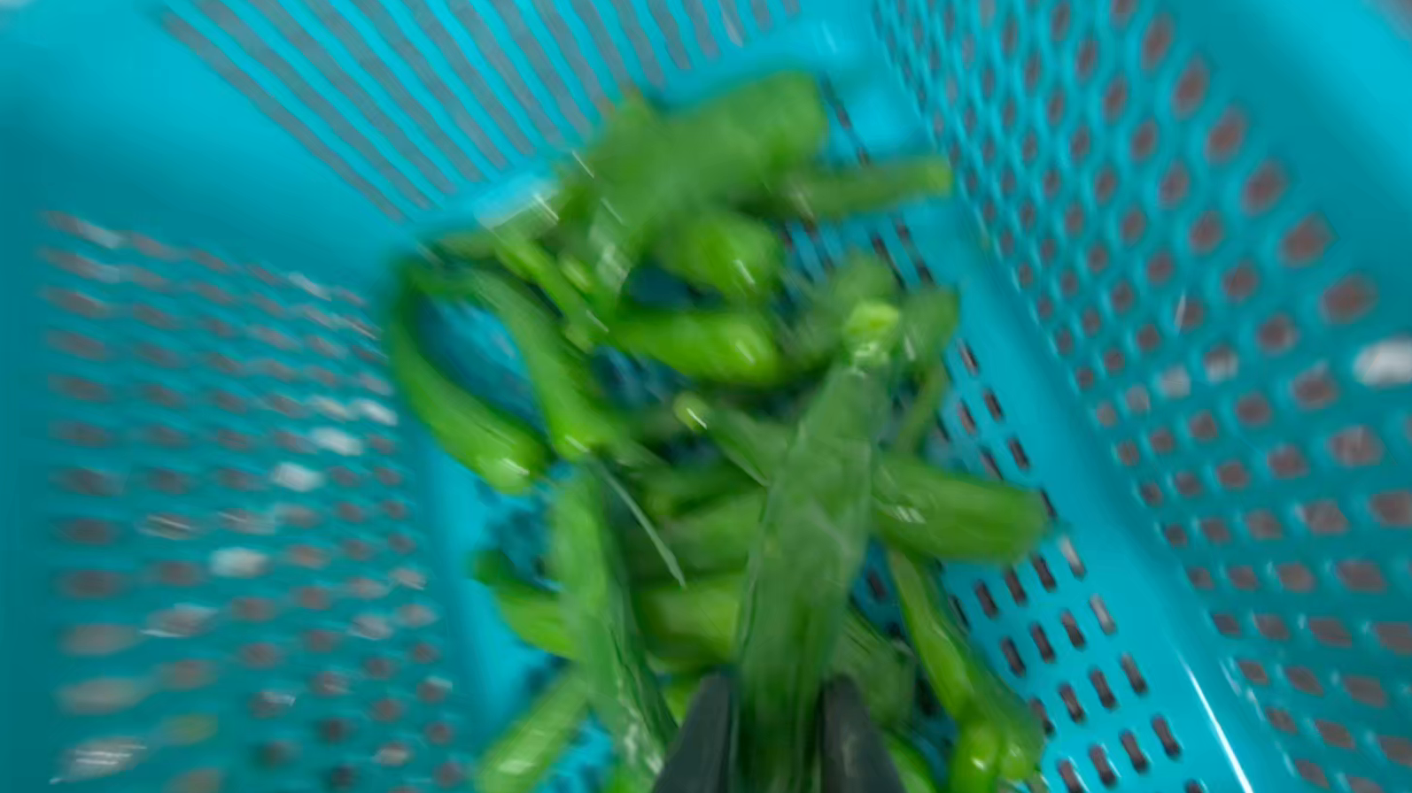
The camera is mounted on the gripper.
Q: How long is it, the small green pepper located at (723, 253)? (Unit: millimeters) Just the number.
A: 38
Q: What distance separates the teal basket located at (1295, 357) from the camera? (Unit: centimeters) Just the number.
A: 11.1
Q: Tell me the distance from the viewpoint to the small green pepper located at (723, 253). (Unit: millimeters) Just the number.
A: 181
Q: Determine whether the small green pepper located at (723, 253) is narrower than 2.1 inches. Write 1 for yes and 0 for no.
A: 1
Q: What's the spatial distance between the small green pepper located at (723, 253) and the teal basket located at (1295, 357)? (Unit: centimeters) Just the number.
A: 13.5
